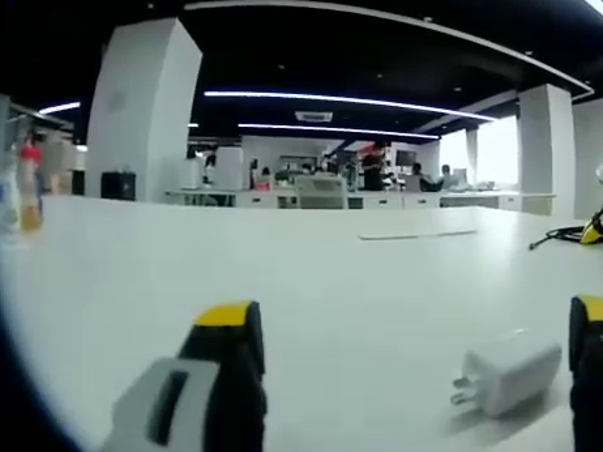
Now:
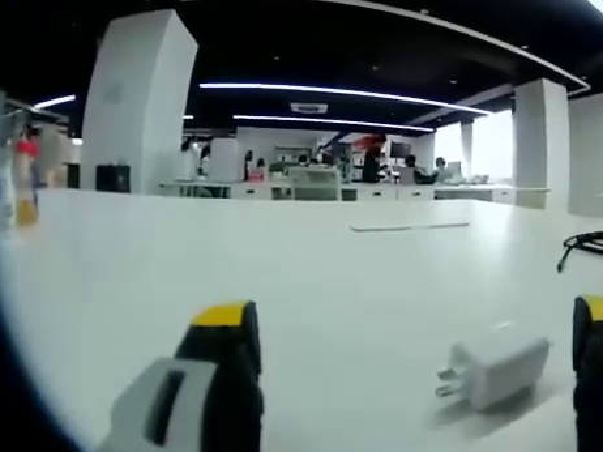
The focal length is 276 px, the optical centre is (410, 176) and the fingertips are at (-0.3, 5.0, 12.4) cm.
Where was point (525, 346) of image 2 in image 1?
[537, 352]
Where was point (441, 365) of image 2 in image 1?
[456, 373]
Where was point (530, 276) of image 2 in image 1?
[538, 282]
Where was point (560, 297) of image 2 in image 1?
[563, 300]
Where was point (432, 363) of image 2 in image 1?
[443, 370]
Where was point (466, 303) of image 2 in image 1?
[475, 311]
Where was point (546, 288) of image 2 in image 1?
[553, 293]
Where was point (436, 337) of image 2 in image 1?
[447, 345]
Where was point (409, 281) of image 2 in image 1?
[418, 289]
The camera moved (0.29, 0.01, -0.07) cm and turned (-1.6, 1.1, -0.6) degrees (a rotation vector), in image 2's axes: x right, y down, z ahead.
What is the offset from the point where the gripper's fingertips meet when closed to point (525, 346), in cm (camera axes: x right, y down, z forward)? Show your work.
Same point in image 1: (537, 352)
Lens distortion: too large to triangulate
Depth by eye ≈ 11.1 cm
Right of the camera ≈ 5.8 cm
Down from the camera ≈ 8.6 cm
From the fingertips = (right, down, depth) − fingertips = (5.8, 8.6, 11.1) − (-0.3, 5.0, 12.4) = (6.1, 3.6, -1.3) cm
Between the fingers? no
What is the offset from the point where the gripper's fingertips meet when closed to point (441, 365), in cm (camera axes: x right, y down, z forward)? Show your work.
Same point in image 1: (456, 373)
Lens distortion: too large to triangulate
Depth by eye ≈ 15.0 cm
Right of the camera ≈ 2.1 cm
Down from the camera ≈ 12.5 cm
From the fingertips = (right, down, depth) − fingertips = (2.1, 12.5, 15.0) − (-0.3, 5.0, 12.4) = (2.4, 7.5, 2.6) cm
Between the fingers? no
